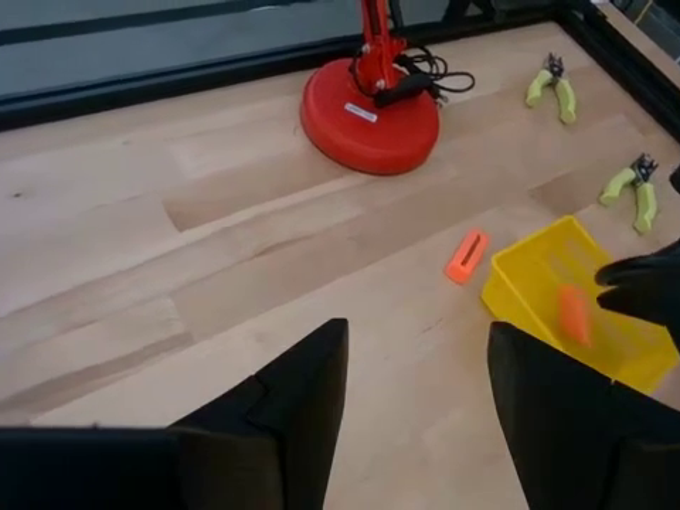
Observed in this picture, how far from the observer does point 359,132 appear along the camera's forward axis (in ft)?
1.486

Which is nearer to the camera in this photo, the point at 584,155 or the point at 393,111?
the point at 393,111

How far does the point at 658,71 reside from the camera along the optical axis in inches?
26.44

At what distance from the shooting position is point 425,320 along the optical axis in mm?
394

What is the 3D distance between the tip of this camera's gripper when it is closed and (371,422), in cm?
25.5

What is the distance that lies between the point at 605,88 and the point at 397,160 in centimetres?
41.0

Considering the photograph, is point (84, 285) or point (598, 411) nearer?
point (598, 411)

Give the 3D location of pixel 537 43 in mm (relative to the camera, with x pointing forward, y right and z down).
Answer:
(661, 294, -315)

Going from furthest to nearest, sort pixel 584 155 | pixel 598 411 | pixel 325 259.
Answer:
pixel 584 155
pixel 325 259
pixel 598 411

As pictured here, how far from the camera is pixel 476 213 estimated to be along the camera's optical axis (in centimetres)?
46.8

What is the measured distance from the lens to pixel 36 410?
303 mm

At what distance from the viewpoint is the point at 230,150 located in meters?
0.440

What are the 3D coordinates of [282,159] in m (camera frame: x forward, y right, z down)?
(0.449, -0.054, -0.092)

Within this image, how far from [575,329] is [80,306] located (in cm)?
40.7

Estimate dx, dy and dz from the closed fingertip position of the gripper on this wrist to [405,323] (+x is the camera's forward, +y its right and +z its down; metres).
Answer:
(0.280, 0.038, 0.038)

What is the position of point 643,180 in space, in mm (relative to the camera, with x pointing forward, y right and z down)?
(535, 374, -92)

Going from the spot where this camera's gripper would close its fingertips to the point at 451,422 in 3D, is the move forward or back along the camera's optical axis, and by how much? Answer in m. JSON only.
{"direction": "forward", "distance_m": 0.244}

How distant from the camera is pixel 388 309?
391 millimetres

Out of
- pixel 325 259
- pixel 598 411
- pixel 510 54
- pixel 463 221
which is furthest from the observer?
pixel 510 54

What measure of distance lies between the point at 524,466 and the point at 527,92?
0.601m

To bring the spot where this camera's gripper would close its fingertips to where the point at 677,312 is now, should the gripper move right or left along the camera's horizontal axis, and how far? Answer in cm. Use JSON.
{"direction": "right", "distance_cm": 17.2}

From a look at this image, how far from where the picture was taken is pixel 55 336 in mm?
328

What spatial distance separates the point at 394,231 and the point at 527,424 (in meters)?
0.358

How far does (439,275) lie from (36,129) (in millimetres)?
372

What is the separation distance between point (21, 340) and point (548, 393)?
0.353 m

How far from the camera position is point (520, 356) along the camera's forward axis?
0.083 meters

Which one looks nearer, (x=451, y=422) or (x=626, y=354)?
(x=451, y=422)
